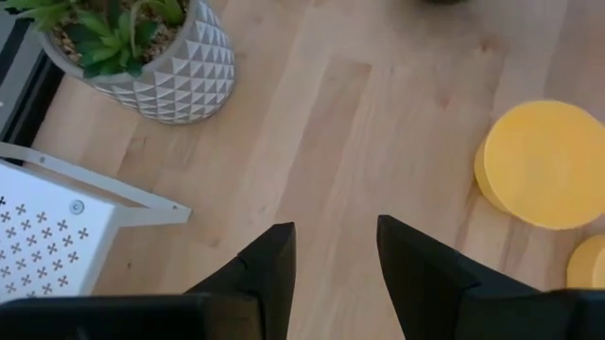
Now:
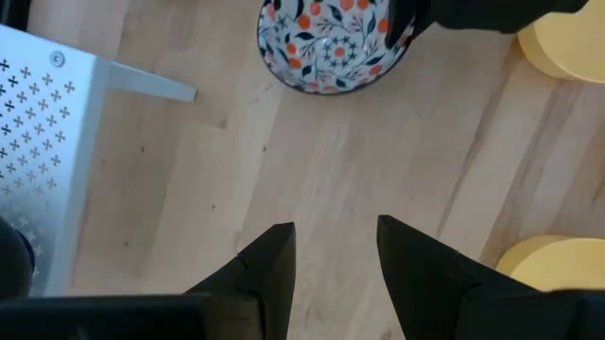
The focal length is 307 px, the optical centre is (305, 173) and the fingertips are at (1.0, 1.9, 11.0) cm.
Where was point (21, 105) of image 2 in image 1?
[28, 248]
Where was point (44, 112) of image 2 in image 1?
[52, 256]
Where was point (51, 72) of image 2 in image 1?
[68, 218]
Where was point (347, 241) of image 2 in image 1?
out of view
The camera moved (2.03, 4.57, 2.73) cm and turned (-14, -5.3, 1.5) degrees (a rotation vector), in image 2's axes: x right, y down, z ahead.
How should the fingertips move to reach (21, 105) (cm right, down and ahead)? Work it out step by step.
Match in image 1: (28, 248)
Lens distortion: small
Without the rotation = (28, 248) rotated by (14, 5.3, -1.5) degrees = (84, 175)
Shift in y = 175 - 105 = 70 px
Pixels from centre = 175 - 173 = 2 px
Depth = (focal length * move down - pixels from centre * move ahead) / shift = (307 * 4.57 - 2 * 2.73) / 70 = (1402.99 - 5.46) / 70 = 1397.53 / 70 = 20.0 cm
Right of the camera ≈ -18.7 cm
Down from the camera ≈ -4.5 cm
Offset = (right, down, depth) - fingertips = (-18.7, -4.5, 20.0) - (1.0, 1.9, 11.0) = (-19.7, -6.4, 9.0) cm
Between the fingers? no
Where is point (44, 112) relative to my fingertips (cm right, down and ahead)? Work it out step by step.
Match in image 1: (52, 256)
Lens distortion: small
Without the rotation = (52, 256) rotated by (14, 5.3, -1.5) degrees = (105, 182)
Shift in y = 182 - 112 = 70 px
Pixels from centre = 182 - 173 = 9 px
Depth = (focal length * move down - pixels from centre * move ahead) / shift = (307 * 4.57 - 9 * 2.73) / 70 = (1402.99 - 24.57) / 70 = 1378.42 / 70 = 19.7 cm
Right of the camera ≈ -16.9 cm
Down from the camera ≈ -3.9 cm
Offset = (right, down, depth) - fingertips = (-16.9, -3.9, 19.7) - (1.0, 1.9, 11.0) = (-17.9, -5.8, 8.7) cm
Between the fingers? no
